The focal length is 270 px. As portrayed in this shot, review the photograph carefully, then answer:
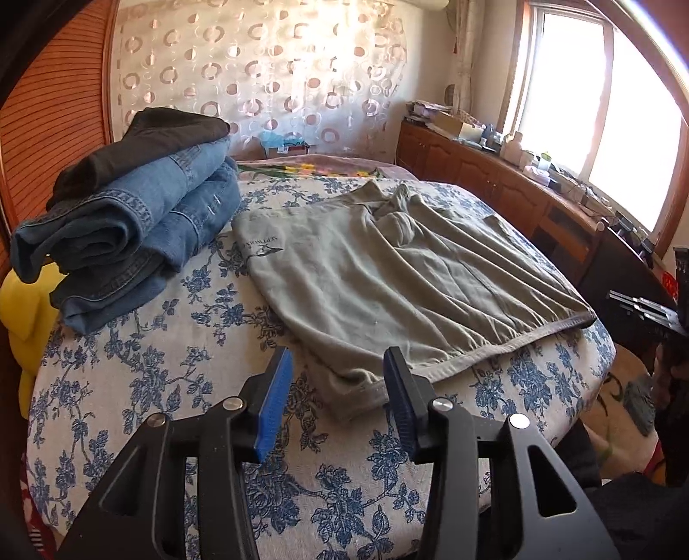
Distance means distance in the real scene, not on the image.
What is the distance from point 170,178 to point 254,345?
15.2 cm

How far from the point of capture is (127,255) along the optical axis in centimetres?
15.2

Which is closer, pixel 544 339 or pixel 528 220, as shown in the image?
pixel 544 339

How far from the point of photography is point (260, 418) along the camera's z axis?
71mm

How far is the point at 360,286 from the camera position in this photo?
0.228 metres

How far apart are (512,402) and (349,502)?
0.147 metres

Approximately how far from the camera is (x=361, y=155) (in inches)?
81.06

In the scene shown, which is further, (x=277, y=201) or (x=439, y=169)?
(x=439, y=169)

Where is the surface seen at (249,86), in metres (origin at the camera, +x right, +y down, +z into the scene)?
(-0.638, -1.465, 1.433)

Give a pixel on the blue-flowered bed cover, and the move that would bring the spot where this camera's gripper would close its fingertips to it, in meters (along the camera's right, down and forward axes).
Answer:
(129,388), offset (-0.149, 0.036, 0.007)

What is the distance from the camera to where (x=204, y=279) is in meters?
0.226

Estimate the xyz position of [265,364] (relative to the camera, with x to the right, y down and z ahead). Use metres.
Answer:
(-0.050, 0.052, 0.175)

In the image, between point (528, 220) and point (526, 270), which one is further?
point (528, 220)

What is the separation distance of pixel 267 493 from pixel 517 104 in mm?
2400

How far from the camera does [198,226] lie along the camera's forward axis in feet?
0.744

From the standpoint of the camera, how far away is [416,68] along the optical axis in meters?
1.627

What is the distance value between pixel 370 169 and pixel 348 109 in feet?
2.885

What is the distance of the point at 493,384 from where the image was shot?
0.589ft
